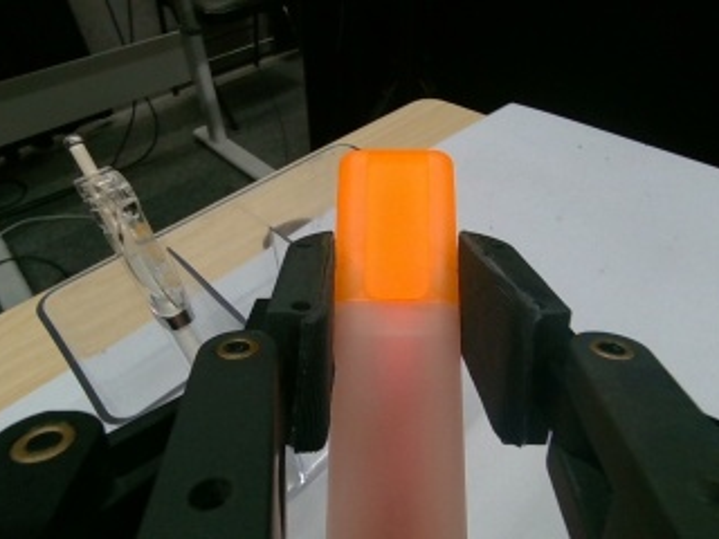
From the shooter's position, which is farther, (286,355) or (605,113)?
(605,113)

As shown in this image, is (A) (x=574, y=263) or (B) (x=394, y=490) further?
(A) (x=574, y=263)

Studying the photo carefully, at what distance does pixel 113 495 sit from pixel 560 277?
0.27m

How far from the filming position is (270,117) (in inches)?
76.12

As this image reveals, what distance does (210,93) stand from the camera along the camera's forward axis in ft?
5.26

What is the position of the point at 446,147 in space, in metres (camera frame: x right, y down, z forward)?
(0.071, -0.100, 0.399)

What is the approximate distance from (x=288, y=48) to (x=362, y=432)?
262.6 centimetres

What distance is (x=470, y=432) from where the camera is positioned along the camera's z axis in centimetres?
21.8

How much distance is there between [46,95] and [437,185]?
1.56 metres

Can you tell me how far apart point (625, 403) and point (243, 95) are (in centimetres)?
223.6

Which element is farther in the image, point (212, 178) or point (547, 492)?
point (212, 178)

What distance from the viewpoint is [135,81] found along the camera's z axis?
1.48 metres

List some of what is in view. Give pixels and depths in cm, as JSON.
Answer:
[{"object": "orange-capped highlighter", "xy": [394, 241], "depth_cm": 8.9}, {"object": "pen", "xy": [133, 241], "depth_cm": 15.3}]

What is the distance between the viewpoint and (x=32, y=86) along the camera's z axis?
1.28m

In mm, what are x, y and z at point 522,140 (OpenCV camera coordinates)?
(136, -107, 404)

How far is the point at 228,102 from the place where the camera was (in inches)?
80.67

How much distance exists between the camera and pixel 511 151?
391 millimetres

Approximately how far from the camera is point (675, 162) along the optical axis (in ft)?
1.22
